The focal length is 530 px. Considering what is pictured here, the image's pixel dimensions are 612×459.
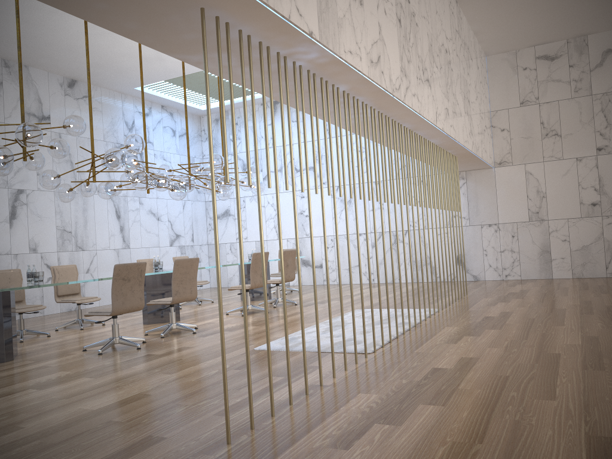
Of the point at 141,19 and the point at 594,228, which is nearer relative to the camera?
the point at 141,19

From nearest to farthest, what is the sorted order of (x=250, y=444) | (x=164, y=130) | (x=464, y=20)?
(x=250, y=444)
(x=464, y=20)
(x=164, y=130)

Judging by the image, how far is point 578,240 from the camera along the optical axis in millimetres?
11020

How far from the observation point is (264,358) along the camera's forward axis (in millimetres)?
5140

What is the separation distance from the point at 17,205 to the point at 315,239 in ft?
22.5

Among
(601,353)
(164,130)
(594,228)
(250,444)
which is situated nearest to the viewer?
(250,444)

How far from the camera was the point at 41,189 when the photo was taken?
10679 millimetres

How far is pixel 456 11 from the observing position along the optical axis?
8.81 metres

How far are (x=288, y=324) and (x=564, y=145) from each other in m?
7.51

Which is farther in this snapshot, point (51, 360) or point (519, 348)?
point (51, 360)

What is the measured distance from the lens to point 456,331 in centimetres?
590

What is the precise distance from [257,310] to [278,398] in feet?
16.3

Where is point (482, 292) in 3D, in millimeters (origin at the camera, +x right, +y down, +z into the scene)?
(3183, 1136, 9553)

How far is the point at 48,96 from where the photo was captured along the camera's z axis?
1096 centimetres

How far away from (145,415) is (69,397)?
3.16 ft

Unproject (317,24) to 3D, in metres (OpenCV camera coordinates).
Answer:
(0.08, -1.44, 3.73)

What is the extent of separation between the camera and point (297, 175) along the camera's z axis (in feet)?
45.9

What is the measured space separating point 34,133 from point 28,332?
311 centimetres

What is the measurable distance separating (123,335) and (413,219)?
13.7 ft

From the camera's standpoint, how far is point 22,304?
7.80 m

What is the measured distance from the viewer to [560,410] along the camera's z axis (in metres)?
3.12

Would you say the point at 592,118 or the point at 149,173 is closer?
the point at 149,173

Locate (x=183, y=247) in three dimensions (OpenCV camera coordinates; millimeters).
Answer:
(-3323, 479, 14411)
